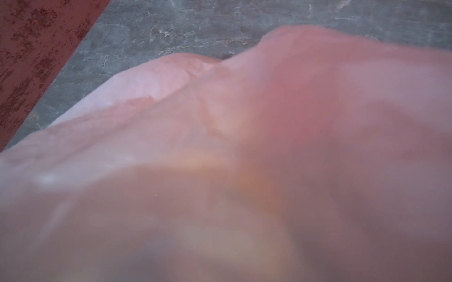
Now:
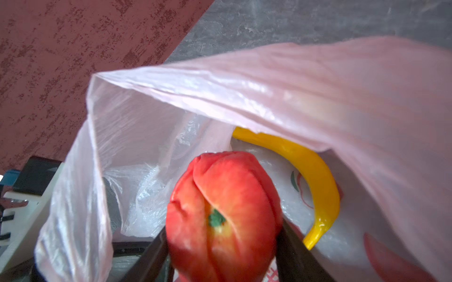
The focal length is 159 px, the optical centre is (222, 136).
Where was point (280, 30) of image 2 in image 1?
[202, 32]
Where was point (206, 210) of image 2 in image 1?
out of view
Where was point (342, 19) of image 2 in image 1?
[267, 17]
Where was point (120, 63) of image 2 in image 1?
out of view
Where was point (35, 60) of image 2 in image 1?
out of view
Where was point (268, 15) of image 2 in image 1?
[185, 14]
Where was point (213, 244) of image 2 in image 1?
out of view
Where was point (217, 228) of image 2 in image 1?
out of view
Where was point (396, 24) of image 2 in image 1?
[319, 22]
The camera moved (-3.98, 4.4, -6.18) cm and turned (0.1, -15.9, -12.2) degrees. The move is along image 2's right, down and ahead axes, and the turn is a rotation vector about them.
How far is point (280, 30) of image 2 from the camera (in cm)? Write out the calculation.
In image 1: (202, 32)
Lens distortion: small, but non-square pixels can throw off triangulation
Depth by eye ≈ 29.4 cm
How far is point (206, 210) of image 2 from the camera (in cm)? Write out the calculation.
In image 1: out of view, so can't triangulate
Depth by eye ≈ 7.3 cm
